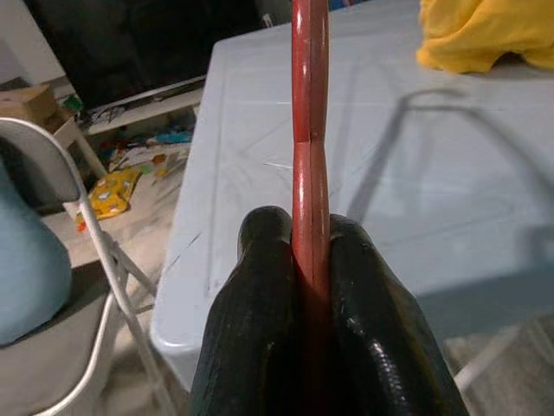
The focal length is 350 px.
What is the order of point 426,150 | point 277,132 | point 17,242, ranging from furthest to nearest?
point 17,242 → point 277,132 → point 426,150

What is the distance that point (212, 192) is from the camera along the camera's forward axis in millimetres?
270

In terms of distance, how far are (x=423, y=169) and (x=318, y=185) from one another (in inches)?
6.61

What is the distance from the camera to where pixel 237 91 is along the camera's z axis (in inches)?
18.09

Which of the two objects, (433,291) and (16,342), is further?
(16,342)

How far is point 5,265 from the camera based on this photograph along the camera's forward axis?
0.627 metres

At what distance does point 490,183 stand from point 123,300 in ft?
2.305

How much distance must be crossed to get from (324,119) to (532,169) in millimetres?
174

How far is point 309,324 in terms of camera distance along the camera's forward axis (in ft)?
0.221

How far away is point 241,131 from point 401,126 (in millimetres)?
153

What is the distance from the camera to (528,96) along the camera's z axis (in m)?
0.263

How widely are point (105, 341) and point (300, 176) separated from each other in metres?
0.681

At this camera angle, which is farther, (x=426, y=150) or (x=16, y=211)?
(x=16, y=211)

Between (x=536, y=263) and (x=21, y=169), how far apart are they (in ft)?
2.658

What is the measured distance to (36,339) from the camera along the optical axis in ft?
2.151

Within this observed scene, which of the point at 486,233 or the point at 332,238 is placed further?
the point at 486,233

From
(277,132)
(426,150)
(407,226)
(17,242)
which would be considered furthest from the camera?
(17,242)

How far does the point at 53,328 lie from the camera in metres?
0.669

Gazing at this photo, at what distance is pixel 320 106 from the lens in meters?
0.085

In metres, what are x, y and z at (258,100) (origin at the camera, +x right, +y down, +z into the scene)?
(-0.025, -0.126, 0.413)

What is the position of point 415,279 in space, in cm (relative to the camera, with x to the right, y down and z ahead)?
(6.2, 3.3, 16.1)

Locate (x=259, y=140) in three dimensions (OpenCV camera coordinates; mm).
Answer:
(-19, -61, 322)

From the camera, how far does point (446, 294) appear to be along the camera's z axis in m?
0.155
